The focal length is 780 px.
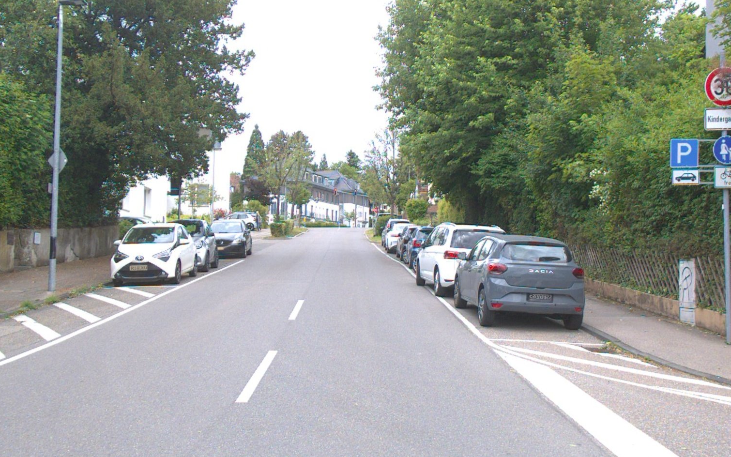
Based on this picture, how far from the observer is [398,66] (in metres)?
32.0

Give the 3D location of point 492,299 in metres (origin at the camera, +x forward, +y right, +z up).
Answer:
(13.07, 2.12, -1.14)

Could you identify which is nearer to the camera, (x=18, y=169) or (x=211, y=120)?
(x=18, y=169)

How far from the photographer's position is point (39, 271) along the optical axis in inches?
854

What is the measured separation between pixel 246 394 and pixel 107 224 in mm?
22785

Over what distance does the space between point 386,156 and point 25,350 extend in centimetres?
4601

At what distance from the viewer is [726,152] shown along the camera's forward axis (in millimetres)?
11988

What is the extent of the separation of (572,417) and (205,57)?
2364 centimetres

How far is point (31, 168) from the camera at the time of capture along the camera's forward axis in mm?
19839

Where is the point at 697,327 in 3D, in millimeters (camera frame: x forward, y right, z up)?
(13075, 5567, -1583)

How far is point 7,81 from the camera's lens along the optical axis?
1883cm

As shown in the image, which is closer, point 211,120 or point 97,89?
point 97,89

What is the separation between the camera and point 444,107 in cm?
3074

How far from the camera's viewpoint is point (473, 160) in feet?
107

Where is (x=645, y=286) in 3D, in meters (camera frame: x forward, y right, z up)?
(15.95, 5.72, -1.14)

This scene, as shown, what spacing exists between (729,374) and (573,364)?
182 centimetres

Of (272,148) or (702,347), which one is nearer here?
(702,347)

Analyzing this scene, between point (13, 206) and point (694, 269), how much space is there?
52.0 feet

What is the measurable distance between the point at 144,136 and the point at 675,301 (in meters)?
15.2

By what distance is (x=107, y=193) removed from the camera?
28213 millimetres

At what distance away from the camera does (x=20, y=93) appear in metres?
19.3

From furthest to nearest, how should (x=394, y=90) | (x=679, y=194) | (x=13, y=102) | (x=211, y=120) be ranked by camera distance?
1. (x=394, y=90)
2. (x=211, y=120)
3. (x=13, y=102)
4. (x=679, y=194)

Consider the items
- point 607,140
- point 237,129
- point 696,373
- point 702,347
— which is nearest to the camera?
point 696,373
